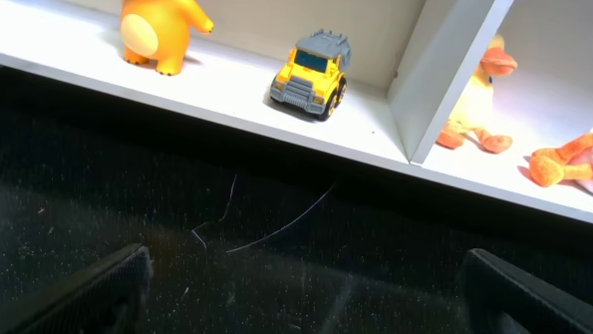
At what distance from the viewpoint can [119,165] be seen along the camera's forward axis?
1.102 feet

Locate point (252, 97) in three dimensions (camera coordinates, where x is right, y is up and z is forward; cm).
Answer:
(-4.6, 7.2, 33.5)

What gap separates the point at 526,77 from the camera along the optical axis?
16.19 inches

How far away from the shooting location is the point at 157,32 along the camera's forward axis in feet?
0.97

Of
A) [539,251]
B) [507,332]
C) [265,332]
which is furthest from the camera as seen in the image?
[539,251]

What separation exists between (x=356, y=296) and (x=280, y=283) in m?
0.07

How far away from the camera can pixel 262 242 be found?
0.30 metres

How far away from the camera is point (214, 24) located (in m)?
0.45

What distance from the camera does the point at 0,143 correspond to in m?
0.32

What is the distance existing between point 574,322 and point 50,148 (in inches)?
16.38

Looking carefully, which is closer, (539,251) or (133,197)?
(133,197)

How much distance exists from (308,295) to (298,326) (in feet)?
0.10

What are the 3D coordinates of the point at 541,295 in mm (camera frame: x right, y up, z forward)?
(53, -28, 71)

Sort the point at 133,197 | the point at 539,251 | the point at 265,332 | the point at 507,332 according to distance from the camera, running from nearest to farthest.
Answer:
1. the point at 507,332
2. the point at 265,332
3. the point at 133,197
4. the point at 539,251

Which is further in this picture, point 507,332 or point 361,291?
point 361,291

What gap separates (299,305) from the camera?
25.6 centimetres

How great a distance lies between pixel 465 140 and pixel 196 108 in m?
0.31

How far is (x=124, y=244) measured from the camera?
26.0cm

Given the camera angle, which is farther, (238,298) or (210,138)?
(210,138)

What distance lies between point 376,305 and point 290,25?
35.7 centimetres

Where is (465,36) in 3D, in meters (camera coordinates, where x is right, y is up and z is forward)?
(0.135, 0.104, 0.261)

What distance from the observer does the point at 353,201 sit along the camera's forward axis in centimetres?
38.3

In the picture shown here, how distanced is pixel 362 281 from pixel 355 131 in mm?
145
